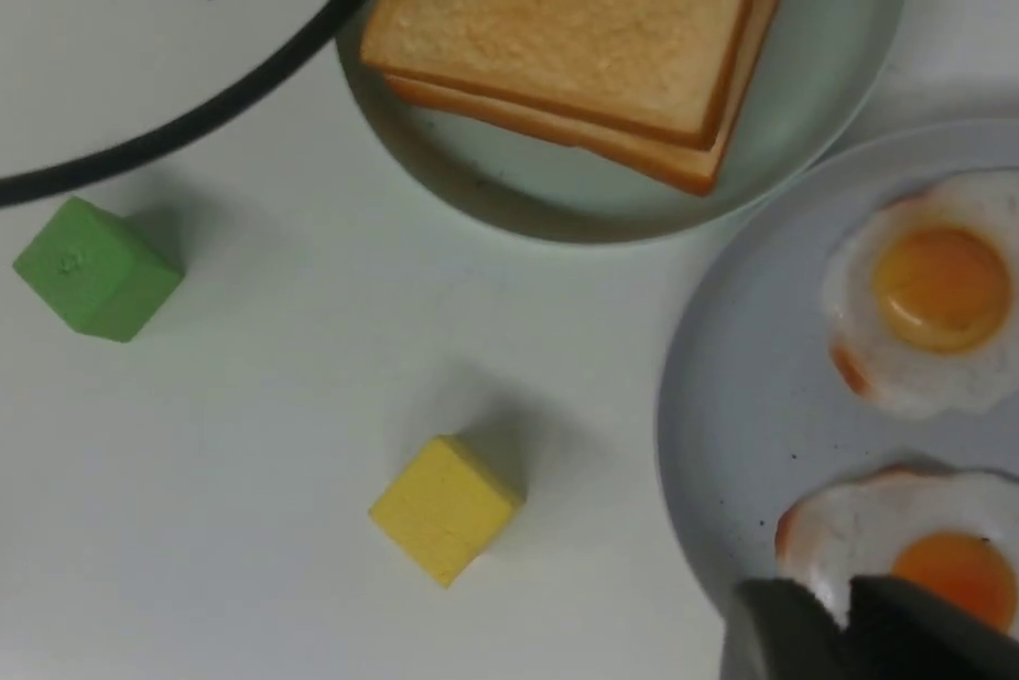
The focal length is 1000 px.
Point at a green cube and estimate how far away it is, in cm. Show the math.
Position in the image: (89, 266)
Endpoints: (45, 227), (147, 320)
Span in the image = √((147 − 45)² + (320 − 227)²) = 138 px
Physical span ≈ 4.7 cm
Depth = focal length × physical span / span in the image = 1000 × 4.7 / 138 = 34.1 cm
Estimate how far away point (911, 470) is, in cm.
31.6
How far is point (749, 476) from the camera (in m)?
0.328
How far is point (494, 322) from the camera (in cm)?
35.0
